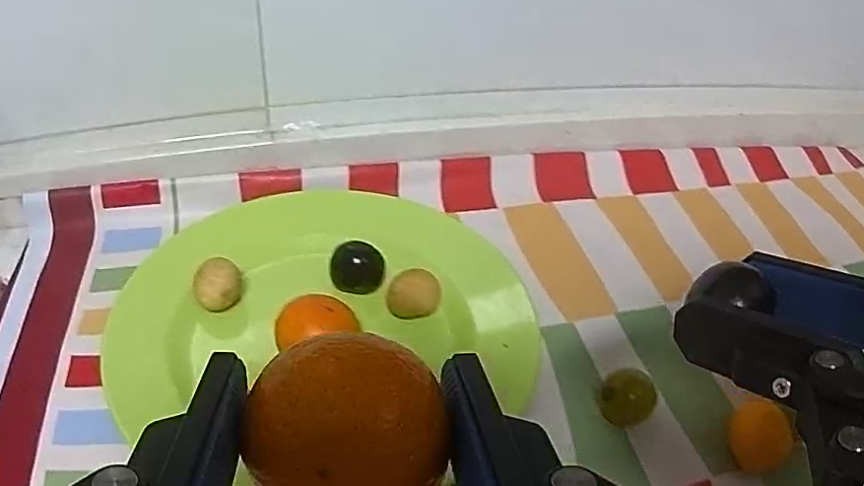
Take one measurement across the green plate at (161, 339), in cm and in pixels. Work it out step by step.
Physical size ≈ 22.3 cm
Edge pixels: (105, 326), (526, 291)
Apparent size = √((526 - 105)² + (326 - 291)²) = 422 px
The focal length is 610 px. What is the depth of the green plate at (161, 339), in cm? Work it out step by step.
Depth = focal length · physical size / apparent size = 610 · 22.3 / 422 = 32.2 cm
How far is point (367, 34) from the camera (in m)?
0.376
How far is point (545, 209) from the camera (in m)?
0.399
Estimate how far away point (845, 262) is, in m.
0.336
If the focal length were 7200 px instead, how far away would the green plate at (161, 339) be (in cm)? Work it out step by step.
Depth = focal length · physical size / apparent size = 7200 · 22.3 / 422 = 380.5 cm
